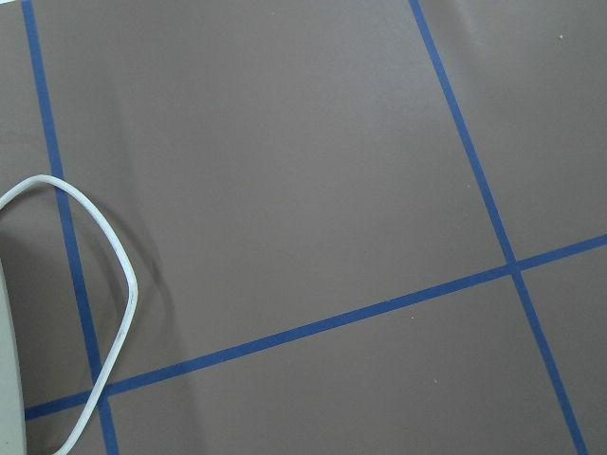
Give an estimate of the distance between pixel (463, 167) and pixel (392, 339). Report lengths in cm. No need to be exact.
about 19 centimetres

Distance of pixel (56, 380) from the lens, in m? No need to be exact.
about 0.39 metres

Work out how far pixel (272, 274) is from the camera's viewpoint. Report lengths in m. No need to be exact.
about 0.42 metres

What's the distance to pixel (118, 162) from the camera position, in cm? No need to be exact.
about 43 centimetres

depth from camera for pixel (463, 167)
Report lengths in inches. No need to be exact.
about 18 inches

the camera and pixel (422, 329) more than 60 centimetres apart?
no

